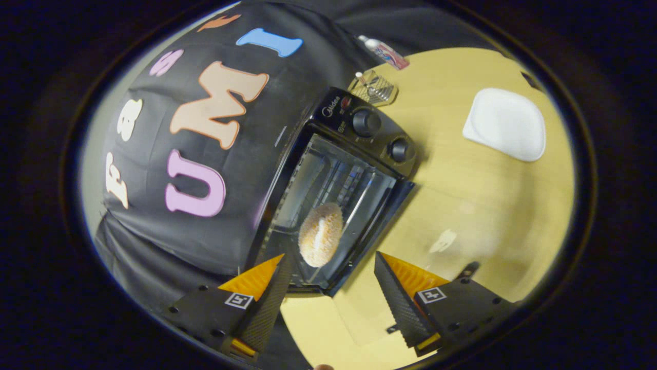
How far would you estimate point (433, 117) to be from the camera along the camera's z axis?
254 millimetres

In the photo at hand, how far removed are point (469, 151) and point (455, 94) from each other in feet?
0.492

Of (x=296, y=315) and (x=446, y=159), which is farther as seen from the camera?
(x=296, y=315)

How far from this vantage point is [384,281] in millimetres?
105

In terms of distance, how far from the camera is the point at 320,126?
0.157 m

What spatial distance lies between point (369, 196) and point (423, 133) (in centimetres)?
18.2

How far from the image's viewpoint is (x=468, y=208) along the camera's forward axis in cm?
16.8

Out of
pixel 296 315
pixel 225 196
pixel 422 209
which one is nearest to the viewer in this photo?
pixel 422 209

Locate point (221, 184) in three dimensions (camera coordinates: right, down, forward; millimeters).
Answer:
(-455, -32, 585)

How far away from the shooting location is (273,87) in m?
0.503

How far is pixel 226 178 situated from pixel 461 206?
733 mm

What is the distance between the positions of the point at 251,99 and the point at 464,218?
2.383 feet

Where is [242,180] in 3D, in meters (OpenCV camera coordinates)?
(-0.368, -0.054, 0.613)

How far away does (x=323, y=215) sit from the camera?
223mm

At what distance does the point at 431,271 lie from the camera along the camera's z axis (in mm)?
175

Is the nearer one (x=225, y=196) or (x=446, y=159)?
(x=446, y=159)

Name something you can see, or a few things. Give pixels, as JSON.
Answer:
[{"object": "white plate", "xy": [506, 123]}, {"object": "wooden table", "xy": [477, 205]}, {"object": "small bottle", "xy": [385, 51]}, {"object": "small clear glass dish", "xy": [373, 88]}, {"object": "black booth cloth", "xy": [169, 221]}]

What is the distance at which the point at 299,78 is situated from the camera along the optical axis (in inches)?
20.50
